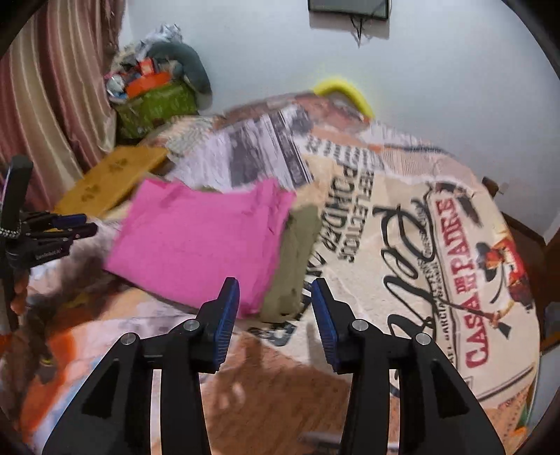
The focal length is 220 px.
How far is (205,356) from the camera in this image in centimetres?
6.5

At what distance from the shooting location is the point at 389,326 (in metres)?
0.175

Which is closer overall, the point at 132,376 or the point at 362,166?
the point at 132,376

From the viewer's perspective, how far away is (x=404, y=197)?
29.9cm

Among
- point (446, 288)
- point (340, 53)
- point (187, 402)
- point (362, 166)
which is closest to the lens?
point (187, 402)

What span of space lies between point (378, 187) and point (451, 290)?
0.200 metres

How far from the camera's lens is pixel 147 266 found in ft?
0.696

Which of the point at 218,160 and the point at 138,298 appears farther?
the point at 218,160

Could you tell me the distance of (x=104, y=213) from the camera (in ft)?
1.386

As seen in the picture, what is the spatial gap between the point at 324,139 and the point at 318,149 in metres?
0.033

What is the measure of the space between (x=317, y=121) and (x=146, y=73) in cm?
122.5

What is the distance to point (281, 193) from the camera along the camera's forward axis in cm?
24.7

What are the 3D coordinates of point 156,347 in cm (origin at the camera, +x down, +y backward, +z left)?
(4.4, -6.5, 4.5)

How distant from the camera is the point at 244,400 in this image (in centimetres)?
15.2

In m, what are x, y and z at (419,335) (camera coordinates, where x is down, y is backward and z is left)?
(0.041, -0.063, -0.057)

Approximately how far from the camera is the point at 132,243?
0.803 ft

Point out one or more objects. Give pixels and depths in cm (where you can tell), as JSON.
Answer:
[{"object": "striped curtain", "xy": [53, 105]}, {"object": "green basket", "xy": [154, 105], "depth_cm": 101.5}, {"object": "olive-green garment", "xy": [298, 259], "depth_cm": 21.0}, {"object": "newspaper-print bedspread", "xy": [420, 217], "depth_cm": 27.1}]

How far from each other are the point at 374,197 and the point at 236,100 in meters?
1.328
